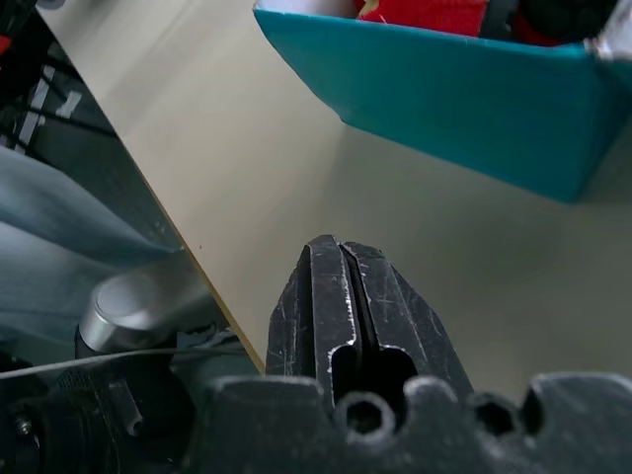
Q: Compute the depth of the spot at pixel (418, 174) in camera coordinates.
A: 0.186 m
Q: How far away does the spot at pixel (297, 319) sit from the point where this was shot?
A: 0.067 m
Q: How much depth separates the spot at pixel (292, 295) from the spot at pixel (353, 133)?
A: 0.142 m
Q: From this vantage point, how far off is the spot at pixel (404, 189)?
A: 0.187 m
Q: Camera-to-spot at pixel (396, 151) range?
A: 0.197 m
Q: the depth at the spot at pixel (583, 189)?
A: 0.145 m
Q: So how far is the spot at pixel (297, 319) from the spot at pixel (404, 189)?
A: 0.134 m
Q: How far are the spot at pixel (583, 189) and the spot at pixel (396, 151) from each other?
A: 0.082 m
